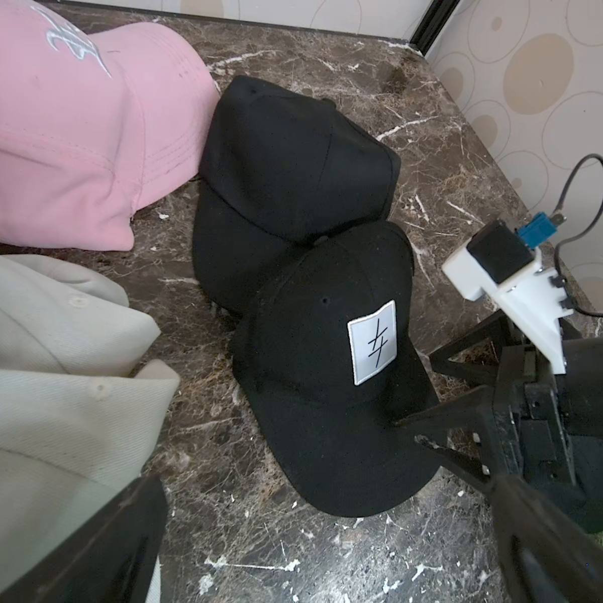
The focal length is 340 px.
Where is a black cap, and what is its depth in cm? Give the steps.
Pixel: (321, 337)
Endpoints: (312, 249), (357, 516)
Size in pixels = √((357 − 312)² + (516 − 249)²) = 271 px
Real size ≈ 19.1 cm
Depth = focal length × real size / size in pixels = 340 × 19.1 / 271 = 24.0 cm
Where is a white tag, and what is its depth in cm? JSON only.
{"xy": [371, 329], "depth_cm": 24.8}
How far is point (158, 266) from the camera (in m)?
0.27
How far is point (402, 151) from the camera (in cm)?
47.4
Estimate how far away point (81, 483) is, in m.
0.12
